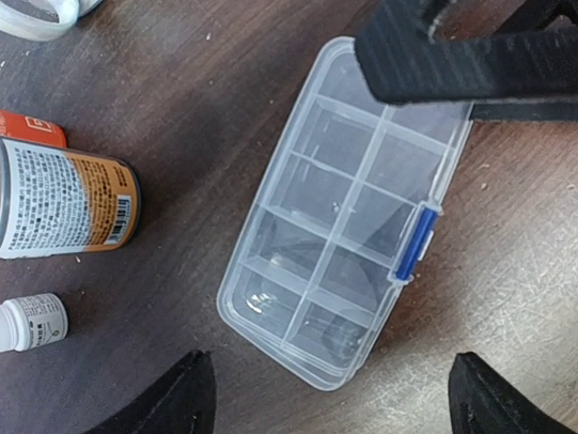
If I jog the gripper right, will it be heading away from the orange bottle at 24,126?
(a) No
(b) Yes

(b) Yes

Does pushing the gripper 0.06 m ahead make its fingertips undershoot the orange bottle at 24,126?
(a) No
(b) Yes

(b) Yes

